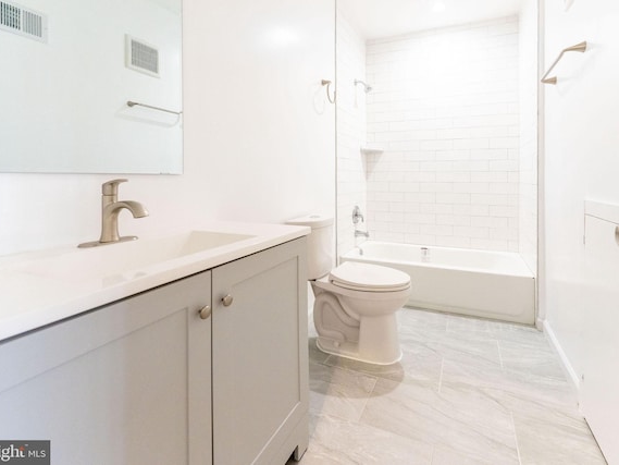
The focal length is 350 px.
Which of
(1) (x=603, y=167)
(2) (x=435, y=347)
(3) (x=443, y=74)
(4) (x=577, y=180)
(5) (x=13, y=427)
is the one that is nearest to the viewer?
(5) (x=13, y=427)

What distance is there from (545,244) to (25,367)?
2.66m

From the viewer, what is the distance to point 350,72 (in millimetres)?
3295

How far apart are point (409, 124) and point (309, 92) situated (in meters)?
1.54

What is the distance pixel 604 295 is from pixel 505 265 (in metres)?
1.88

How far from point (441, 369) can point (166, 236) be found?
5.20 ft

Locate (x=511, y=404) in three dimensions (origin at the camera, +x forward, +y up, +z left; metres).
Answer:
(1.57, -0.80, -0.94)

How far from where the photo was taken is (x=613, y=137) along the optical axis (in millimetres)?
1177

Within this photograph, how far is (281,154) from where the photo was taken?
2.11m

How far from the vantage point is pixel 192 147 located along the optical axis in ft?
4.79

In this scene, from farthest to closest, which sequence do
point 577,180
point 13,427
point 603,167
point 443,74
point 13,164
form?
point 443,74 > point 577,180 > point 603,167 > point 13,164 > point 13,427

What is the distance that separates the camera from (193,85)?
4.78ft

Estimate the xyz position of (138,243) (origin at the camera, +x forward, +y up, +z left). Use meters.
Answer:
(1.12, -0.03, 0.54)

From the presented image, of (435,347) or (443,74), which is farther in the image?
(443,74)

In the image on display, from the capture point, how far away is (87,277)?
963mm

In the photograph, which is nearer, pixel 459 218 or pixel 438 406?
pixel 438 406

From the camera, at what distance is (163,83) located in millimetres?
1329

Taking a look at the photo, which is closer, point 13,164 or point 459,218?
point 13,164

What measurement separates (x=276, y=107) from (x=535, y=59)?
75.8 inches

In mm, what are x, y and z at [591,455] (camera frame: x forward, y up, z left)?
(1247, -828, -1047)

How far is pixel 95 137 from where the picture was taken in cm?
111

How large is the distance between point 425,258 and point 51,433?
3.29 metres

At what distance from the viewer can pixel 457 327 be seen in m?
2.46
